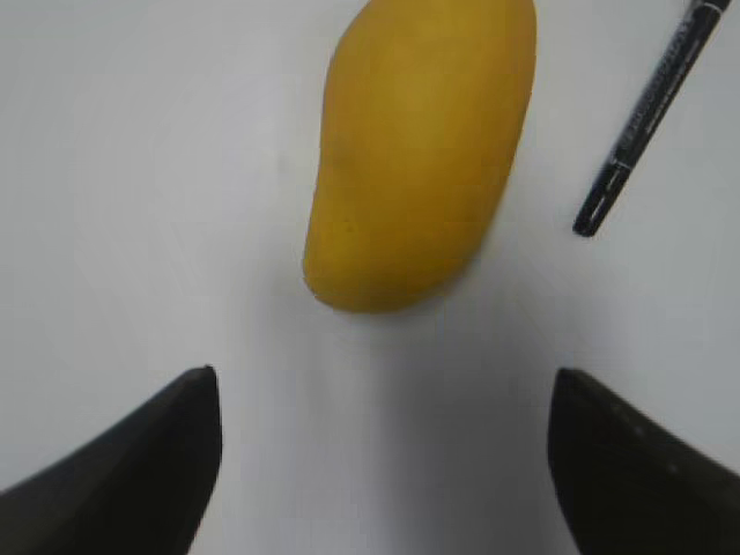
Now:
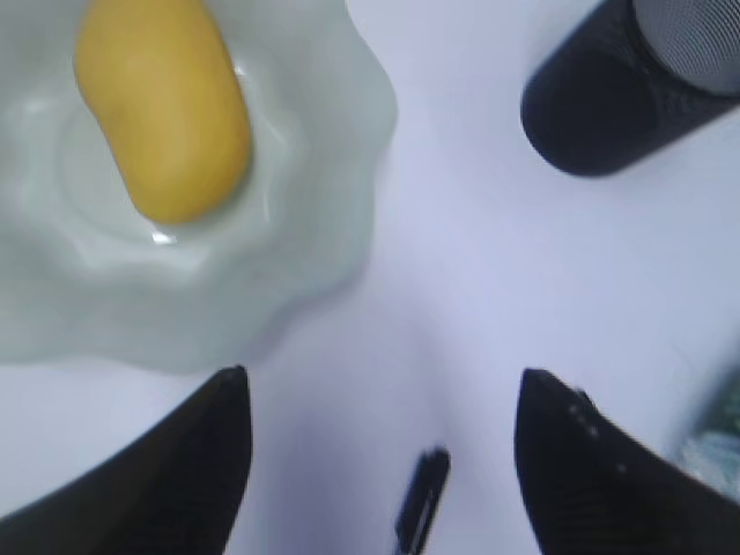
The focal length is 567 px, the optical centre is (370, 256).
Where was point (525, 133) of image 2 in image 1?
out of view
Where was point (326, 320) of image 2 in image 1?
out of view
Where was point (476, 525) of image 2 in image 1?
out of view
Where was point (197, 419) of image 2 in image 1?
on the gripper
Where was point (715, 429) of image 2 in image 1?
out of view
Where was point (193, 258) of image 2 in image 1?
out of view
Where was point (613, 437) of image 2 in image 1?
on the gripper
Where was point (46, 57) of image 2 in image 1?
out of view
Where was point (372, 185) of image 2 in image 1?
out of view
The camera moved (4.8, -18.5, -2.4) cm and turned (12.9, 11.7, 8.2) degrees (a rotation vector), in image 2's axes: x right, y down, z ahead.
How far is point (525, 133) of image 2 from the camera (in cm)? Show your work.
Match in image 1: out of view, so can't triangulate
Estimated depth ≈ 31.3 cm
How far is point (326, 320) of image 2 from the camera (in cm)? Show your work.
Match in image 1: out of view, so can't triangulate
Estimated depth ≈ 27.7 cm
